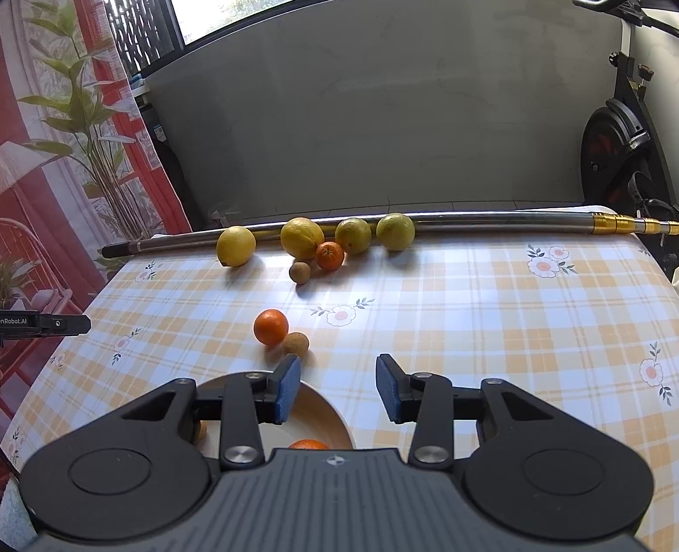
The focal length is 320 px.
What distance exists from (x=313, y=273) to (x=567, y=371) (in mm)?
308

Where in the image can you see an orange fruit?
[309,444]

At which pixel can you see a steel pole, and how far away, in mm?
(490, 221), 382 mm

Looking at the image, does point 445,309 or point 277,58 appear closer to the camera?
point 445,309

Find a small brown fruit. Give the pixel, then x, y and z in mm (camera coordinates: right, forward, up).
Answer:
[296,344], at (-40, 296, -64)

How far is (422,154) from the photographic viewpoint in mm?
1295

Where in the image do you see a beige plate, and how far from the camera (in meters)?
(327,412), 0.229 meters

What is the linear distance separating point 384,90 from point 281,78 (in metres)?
0.444

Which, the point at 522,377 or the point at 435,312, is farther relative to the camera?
the point at 435,312

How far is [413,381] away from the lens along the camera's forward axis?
0.099 metres

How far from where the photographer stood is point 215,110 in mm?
1353

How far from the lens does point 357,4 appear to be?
0.925m

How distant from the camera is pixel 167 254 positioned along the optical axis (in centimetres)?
56.0

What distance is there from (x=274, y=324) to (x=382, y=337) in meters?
0.106

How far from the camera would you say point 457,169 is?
1290 mm

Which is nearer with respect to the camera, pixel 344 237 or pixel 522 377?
pixel 522 377

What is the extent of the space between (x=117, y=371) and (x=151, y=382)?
75mm

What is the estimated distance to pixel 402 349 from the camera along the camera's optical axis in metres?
0.288

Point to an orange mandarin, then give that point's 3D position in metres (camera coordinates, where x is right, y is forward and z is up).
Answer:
(270, 327), at (-0.067, 0.312, -0.050)

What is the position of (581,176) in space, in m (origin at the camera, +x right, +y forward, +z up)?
(0.981, 0.998, 0.407)

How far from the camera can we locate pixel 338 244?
1.315ft

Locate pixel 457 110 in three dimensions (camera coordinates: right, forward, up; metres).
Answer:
(0.473, 1.123, 0.668)
